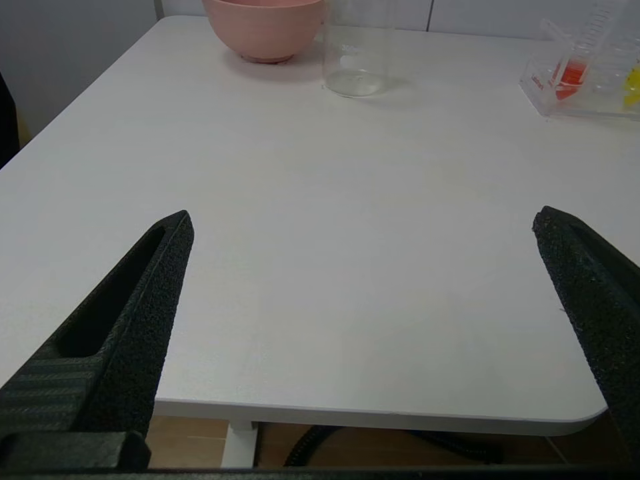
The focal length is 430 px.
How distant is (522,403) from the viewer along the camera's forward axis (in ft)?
0.730

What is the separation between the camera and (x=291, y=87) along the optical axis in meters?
0.475

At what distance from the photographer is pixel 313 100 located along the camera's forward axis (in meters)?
0.457

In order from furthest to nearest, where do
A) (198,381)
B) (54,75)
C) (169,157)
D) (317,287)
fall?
1. (54,75)
2. (169,157)
3. (317,287)
4. (198,381)

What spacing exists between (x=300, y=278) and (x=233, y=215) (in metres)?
0.081

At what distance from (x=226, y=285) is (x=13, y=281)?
13.2cm

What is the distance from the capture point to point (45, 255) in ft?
0.950

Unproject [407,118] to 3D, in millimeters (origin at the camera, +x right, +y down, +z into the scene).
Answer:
(89, -124, 436)

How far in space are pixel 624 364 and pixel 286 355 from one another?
18.2 centimetres

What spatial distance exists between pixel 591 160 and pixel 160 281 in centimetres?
42.1

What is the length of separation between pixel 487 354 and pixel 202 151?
0.284 m

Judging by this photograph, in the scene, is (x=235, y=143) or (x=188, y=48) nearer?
(x=235, y=143)

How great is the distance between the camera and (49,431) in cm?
6.1

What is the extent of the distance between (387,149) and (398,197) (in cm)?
7.1

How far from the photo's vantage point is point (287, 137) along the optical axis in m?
0.404

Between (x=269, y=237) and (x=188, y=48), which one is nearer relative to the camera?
(x=269, y=237)

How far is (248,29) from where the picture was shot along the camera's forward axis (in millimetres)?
471

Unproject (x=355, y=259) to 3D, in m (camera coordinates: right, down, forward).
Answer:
(0.025, 0.013, 0.294)

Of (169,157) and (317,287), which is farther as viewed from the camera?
(169,157)

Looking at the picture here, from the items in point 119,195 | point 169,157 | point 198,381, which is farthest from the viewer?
point 169,157

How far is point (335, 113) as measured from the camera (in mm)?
438

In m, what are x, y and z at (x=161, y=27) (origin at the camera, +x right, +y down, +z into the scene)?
(-0.216, -0.290, 0.585)

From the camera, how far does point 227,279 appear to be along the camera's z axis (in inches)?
10.97
